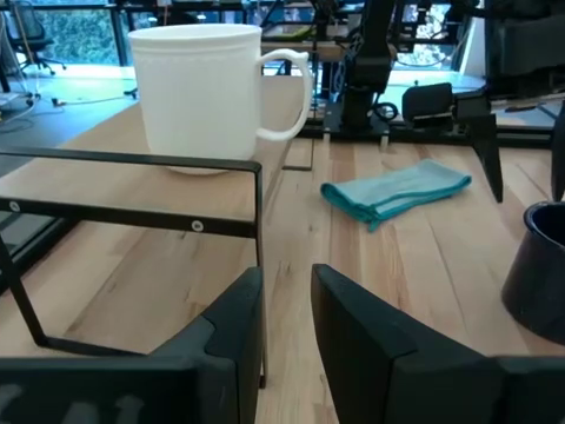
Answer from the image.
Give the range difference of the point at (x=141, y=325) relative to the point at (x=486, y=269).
-88 millimeters
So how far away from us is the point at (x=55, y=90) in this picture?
4244 millimeters
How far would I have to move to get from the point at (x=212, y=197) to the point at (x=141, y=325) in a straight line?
171 millimeters
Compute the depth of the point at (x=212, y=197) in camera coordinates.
243 millimeters
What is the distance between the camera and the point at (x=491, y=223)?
508 millimeters
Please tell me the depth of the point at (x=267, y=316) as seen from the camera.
356 millimeters
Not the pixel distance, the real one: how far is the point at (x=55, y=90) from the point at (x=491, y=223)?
4957 millimeters
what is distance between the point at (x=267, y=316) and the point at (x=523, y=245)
236 millimeters
